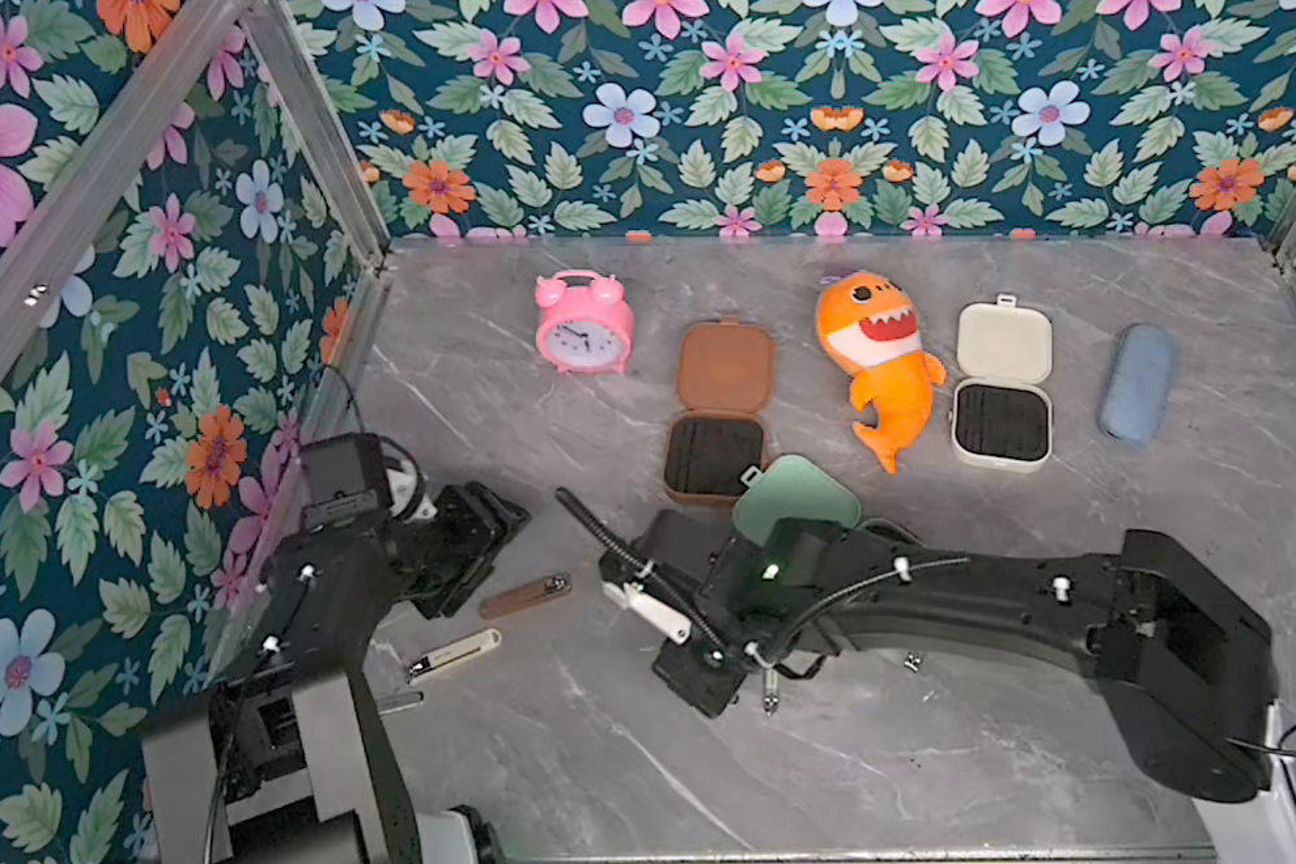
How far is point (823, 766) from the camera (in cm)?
83.8
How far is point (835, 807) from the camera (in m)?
0.815
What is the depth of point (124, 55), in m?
0.821
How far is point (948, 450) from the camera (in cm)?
102.8
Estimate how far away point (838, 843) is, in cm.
79.8
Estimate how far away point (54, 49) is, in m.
0.740
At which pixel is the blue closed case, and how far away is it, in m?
(1143, 362), 1.088 m
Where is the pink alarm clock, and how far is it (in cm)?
(585, 320), 104.2 cm
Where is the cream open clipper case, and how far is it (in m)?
(1003, 394), 1.063 m
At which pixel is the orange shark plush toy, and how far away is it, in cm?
(869, 327), 103.1 cm
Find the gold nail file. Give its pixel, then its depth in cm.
(432, 664), 87.8 cm
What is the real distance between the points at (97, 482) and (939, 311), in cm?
84.9
